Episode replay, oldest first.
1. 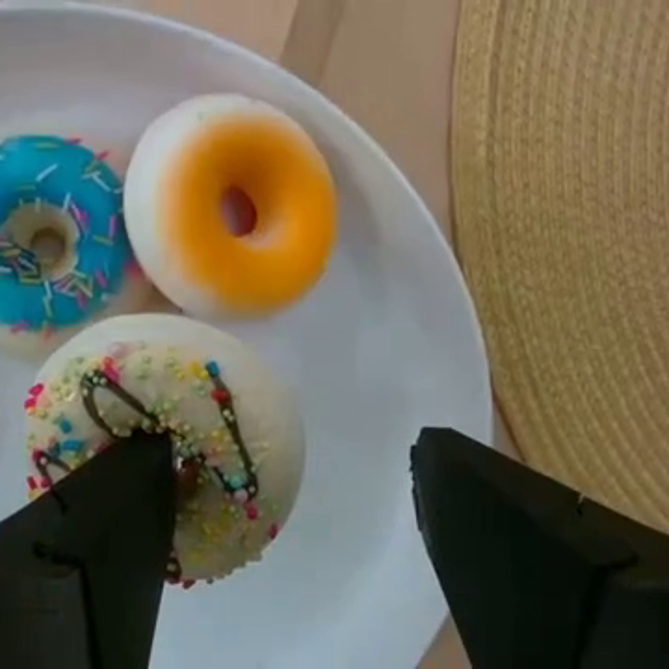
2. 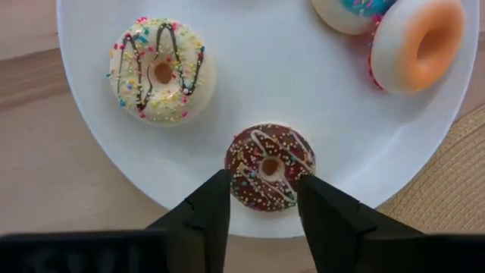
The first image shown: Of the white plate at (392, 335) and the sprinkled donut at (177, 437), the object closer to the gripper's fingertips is the sprinkled donut.
